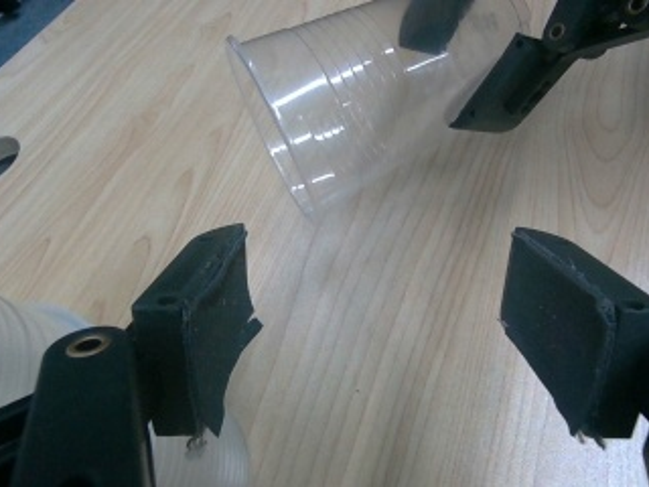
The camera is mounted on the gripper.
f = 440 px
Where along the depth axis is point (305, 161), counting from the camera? Close to 14.9 centimetres.
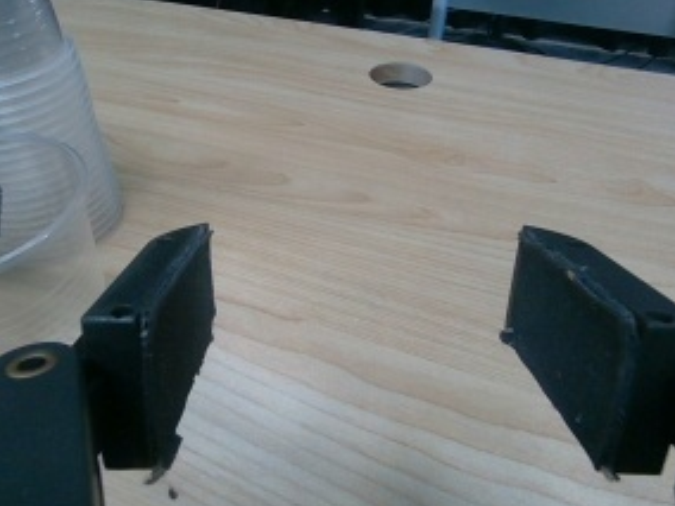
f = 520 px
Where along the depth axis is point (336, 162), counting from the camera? Close to 31.8 centimetres.
